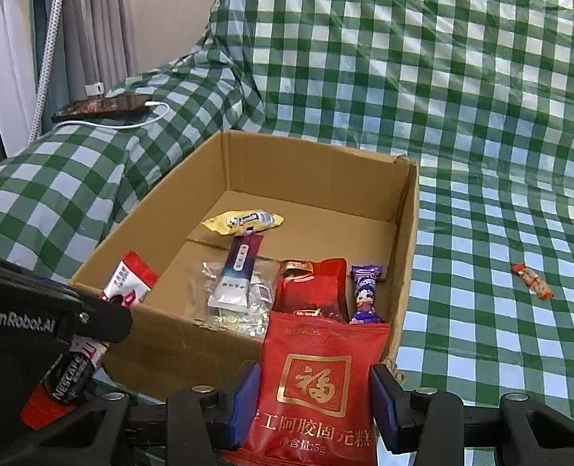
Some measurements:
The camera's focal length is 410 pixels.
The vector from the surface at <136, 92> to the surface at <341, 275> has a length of 486 millimeters.
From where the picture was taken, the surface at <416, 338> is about 438 millimeters away.
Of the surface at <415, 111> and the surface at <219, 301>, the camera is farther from the surface at <415, 111>.
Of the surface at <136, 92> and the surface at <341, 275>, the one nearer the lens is the surface at <341, 275>.
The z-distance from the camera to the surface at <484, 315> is 462 millimeters.
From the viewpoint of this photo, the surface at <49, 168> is 451 millimeters away.
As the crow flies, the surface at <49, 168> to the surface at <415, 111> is 642 millimeters.
